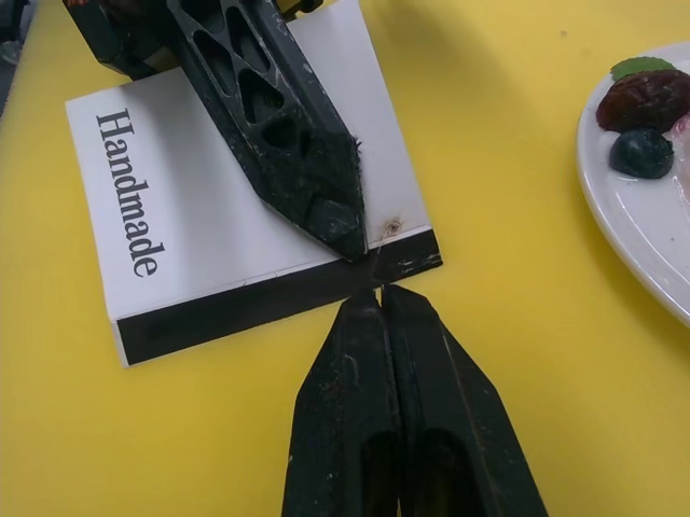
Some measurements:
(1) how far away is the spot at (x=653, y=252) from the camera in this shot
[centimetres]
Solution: Close to 10.4 centimetres.
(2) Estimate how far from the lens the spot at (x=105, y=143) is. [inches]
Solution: About 4.3 inches from the camera.
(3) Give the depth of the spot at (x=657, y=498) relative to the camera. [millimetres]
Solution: Looks like 89 millimetres.
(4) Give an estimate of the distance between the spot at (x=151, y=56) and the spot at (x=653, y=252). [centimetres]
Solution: Roughly 13.7 centimetres.
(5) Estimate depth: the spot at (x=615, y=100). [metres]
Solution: The depth is 0.116 metres.
